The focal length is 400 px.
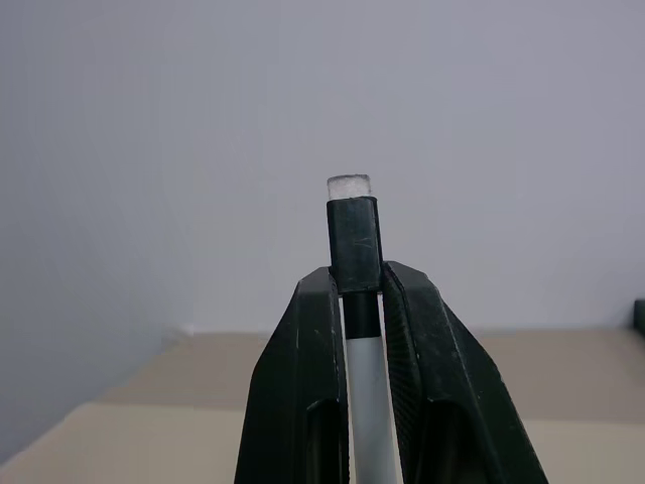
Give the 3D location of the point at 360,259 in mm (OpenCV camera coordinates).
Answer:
(9, 4, 97)

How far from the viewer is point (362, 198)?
0.339ft

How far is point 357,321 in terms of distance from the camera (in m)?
0.094

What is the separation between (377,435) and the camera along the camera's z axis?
0.092m

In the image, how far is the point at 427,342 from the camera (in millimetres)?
65

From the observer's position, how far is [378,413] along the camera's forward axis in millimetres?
93

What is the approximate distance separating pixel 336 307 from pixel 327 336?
0.035 ft

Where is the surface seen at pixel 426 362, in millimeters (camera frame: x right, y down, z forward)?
(16, 19, 62)

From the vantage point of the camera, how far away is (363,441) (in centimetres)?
9.1

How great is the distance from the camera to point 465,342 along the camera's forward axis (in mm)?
66

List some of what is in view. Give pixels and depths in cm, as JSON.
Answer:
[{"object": "black cap", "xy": [352, 236], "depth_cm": 10.2}]

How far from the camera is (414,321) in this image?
6.9 centimetres
